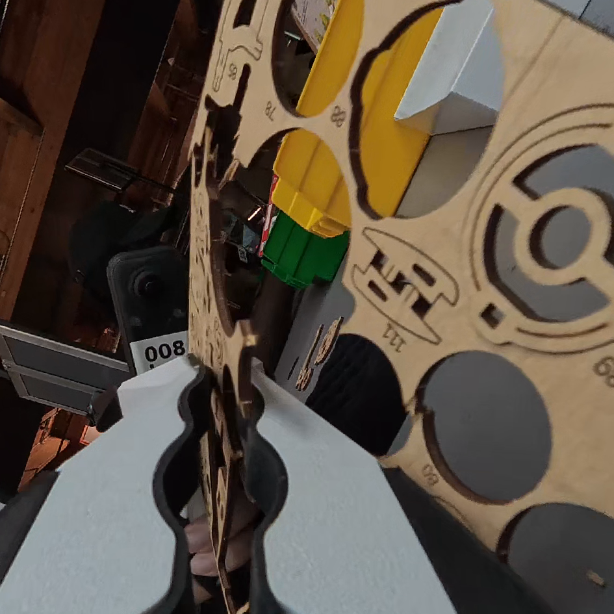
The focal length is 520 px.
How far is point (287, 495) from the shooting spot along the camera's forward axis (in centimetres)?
8.5

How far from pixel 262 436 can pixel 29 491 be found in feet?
0.144

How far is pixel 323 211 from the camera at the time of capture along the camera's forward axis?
44.1 centimetres

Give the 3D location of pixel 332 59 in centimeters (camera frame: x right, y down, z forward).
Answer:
(1.3, -17.2, 43.2)

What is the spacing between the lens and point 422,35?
1.450ft

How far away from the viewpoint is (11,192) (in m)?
4.934

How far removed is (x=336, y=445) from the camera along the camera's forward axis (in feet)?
0.329

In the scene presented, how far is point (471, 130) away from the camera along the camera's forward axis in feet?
1.141

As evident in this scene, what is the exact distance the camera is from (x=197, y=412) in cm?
12.0

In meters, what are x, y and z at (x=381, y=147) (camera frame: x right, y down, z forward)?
(0.052, -0.114, 0.446)

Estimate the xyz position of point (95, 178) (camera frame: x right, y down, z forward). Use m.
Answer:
(-1.081, -0.628, 2.690)

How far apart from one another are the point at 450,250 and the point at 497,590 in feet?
0.166

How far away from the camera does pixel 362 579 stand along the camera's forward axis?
70 mm

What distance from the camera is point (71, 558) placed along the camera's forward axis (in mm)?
67
